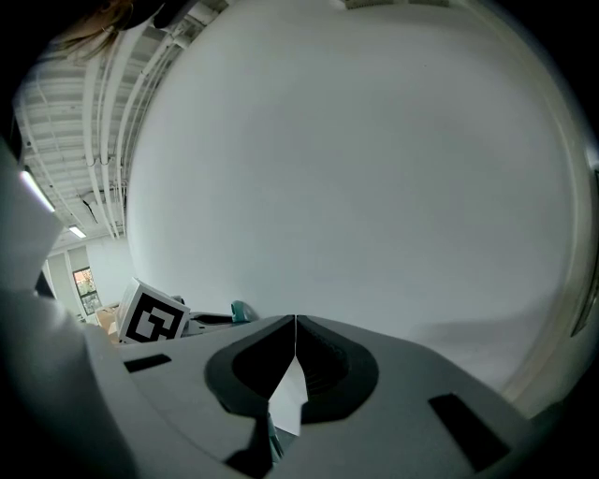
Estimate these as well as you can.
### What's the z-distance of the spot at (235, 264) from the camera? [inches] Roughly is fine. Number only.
9

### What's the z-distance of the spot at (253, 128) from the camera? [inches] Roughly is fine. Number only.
6

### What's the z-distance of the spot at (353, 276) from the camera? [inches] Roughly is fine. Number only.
6

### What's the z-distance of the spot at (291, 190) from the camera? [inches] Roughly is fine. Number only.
6

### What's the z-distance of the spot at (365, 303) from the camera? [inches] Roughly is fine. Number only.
6

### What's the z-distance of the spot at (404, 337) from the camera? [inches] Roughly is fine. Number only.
5

